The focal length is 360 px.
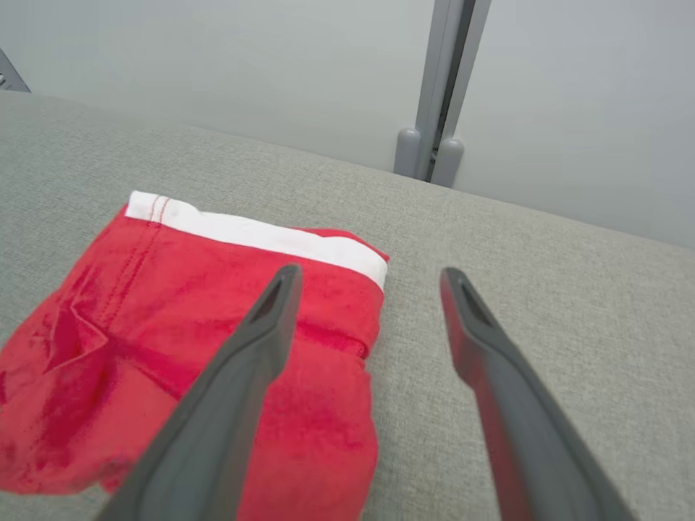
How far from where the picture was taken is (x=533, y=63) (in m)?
0.415

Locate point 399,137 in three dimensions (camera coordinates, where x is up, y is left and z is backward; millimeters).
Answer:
(201, -85, -571)

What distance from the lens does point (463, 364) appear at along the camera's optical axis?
3.29 inches

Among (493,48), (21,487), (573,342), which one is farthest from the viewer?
(493,48)

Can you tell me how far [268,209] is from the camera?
0.280 metres

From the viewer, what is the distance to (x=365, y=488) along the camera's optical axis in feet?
0.466

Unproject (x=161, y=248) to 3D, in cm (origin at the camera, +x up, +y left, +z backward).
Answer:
(0.6, 9.2, -18.2)

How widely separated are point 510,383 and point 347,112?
1.898 feet

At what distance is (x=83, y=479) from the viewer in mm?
133

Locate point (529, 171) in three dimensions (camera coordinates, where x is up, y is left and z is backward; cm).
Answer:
(14.0, -28.3, -52.6)

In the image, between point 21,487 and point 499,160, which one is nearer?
point 21,487

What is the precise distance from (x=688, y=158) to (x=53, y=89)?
4.006ft

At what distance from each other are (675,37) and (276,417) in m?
0.526

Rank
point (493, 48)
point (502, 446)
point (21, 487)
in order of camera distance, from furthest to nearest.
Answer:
point (493, 48), point (21, 487), point (502, 446)

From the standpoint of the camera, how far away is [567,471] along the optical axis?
2.08 inches

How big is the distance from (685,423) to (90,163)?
47.2 centimetres

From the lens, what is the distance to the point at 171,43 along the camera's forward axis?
609 millimetres

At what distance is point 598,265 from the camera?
0.251 metres

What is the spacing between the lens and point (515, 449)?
0.194 ft

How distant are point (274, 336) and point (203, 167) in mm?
279

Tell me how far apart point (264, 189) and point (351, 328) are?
0.564ft

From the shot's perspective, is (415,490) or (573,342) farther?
(573,342)
